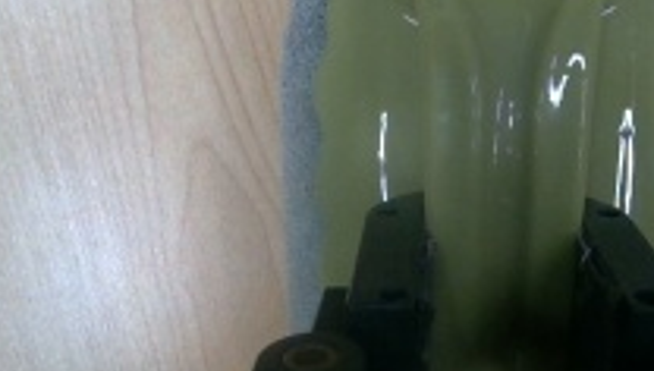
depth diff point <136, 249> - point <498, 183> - 85 mm
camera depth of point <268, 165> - 172 mm
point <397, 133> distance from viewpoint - 97 mm
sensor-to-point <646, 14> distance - 94 mm
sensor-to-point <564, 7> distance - 86 mm
